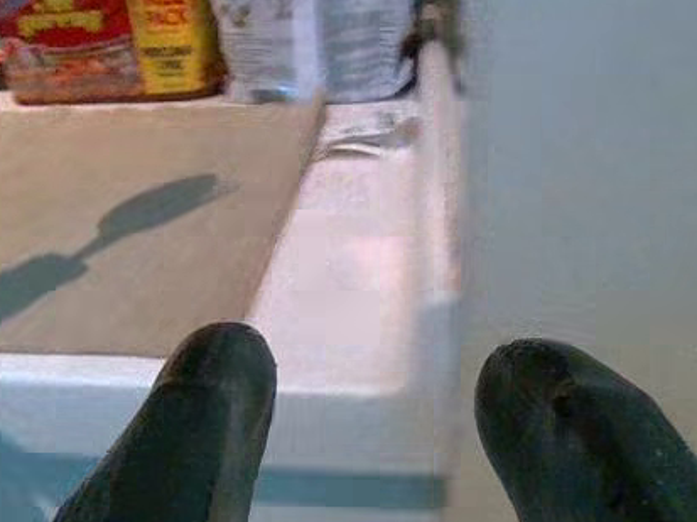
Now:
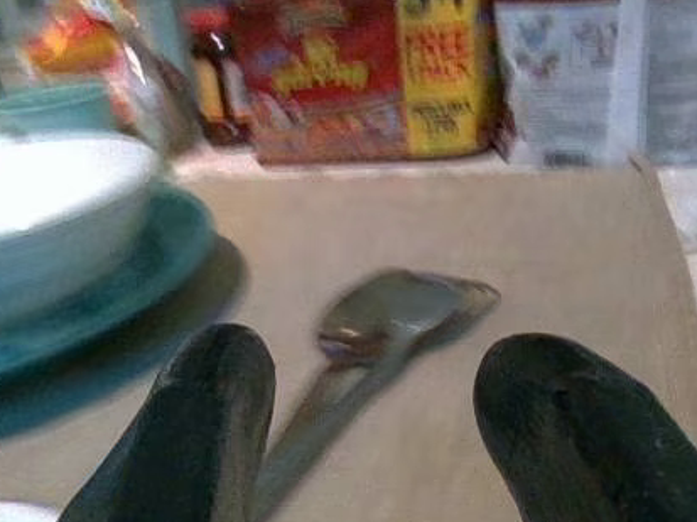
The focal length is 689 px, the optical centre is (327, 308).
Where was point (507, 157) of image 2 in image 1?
[226, 95]
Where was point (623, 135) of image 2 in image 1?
[308, 77]
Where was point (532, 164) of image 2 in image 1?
[243, 101]
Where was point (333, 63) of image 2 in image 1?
[70, 8]
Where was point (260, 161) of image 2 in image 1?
[18, 99]
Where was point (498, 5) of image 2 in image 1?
out of view
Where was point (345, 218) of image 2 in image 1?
[70, 142]
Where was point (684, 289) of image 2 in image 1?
[297, 182]
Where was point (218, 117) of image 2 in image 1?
out of view
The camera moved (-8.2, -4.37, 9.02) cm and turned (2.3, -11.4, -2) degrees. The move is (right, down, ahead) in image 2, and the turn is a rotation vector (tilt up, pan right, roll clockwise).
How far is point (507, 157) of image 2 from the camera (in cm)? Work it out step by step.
Same point in image 1: (226, 95)
Lens distortion: small
With the camera's turn undone = (226, 95) rotated by (-2.3, 11.4, 2) degrees = (371, 126)
Disparity in x = 371 − 507 = -136 px
Pixels from centre = 371 − 327 = 44 px
Depth = (focal length × move right − pixels from centre × move ahead) / disparity = (689 × (-8.2) − 44 × 9.02) / (-136) = (-5649.8 − 396.88) / (-136) = -6046.68 / (-136) = 44.5 cm
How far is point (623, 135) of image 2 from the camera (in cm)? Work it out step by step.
Same point in image 1: (308, 77)
Lens distortion: small
With the camera's turn undone = (308, 77) rotated by (-2.3, 11.4, 2) degrees = (453, 106)
Disparity in x = 453 − 623 = -170 px
Pixels from centre = 453 − 327 = 126 px
Depth = (focal length × move right − pixels from centre × move ahead) / disparity = (689 × (-8.2) − 126 × 9.02) / (-170) = (-5649.8 − 1136.52) / (-170) = -6786.32 / (-170) = 39.9 cm
